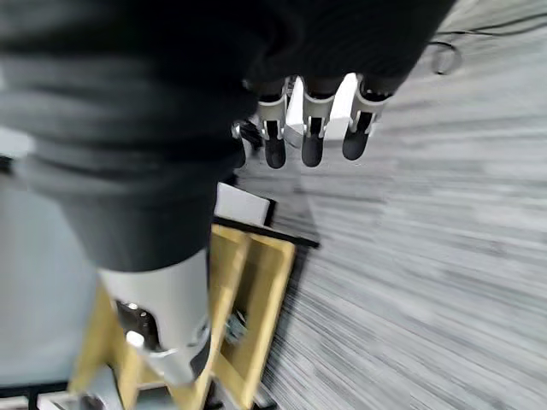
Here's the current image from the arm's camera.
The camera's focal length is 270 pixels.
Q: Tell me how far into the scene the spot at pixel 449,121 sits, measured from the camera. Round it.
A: 27 in
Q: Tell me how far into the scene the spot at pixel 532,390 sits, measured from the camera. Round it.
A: 18 in
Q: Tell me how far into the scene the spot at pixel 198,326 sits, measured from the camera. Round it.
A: 3 in
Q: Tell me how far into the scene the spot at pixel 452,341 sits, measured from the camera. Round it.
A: 22 in
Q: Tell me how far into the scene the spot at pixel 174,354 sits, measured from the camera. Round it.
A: 3 in
